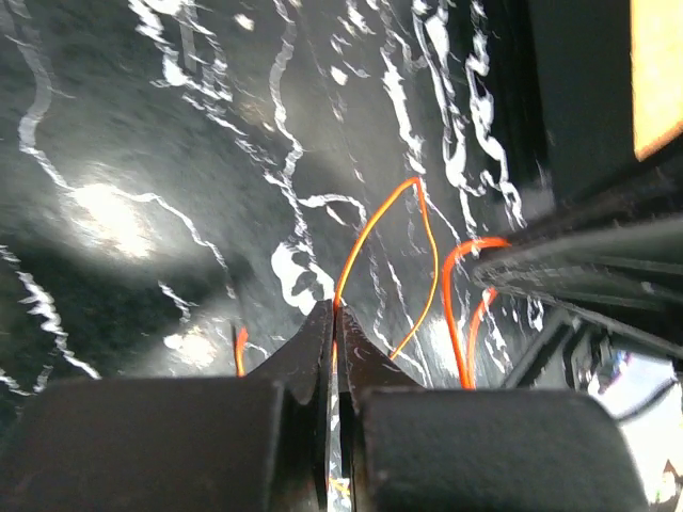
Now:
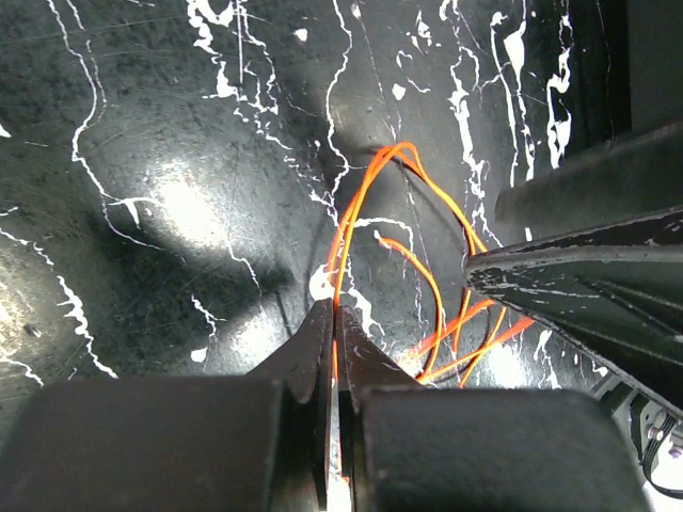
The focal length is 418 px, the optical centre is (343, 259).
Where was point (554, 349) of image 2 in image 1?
[495, 308]
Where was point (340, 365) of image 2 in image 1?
on the gripper
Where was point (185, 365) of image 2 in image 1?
[159, 352]
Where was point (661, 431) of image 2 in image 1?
[588, 371]
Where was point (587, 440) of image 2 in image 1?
on the gripper
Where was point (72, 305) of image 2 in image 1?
[38, 302]
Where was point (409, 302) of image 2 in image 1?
[366, 273]
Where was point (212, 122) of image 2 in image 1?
[166, 109]
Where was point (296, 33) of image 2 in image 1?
[238, 21]
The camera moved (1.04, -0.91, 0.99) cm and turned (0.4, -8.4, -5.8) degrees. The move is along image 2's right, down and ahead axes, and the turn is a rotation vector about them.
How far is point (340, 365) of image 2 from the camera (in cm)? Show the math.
Same point in image 1: it moves with the camera, so can't triangulate
Depth ≈ 9.2 cm
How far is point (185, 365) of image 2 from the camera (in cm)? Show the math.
Same point in image 1: (159, 352)
Lens distortion: small
With the camera's turn undone = (159, 352) rotated by (-0.4, 8.4, 5.8) degrees = (220, 335)
Shift in x = 220 - 185 = 35 px
Pixels from centre = 220 - 343 = -123 px
Depth = (focal length * move right - pixels from centre * move ahead) / shift = (418 * 1.04 - (-123) * 0.99) / 35 = (434.72 - (-121.77)) / 35 = 556.49 / 35 = 15.9 cm
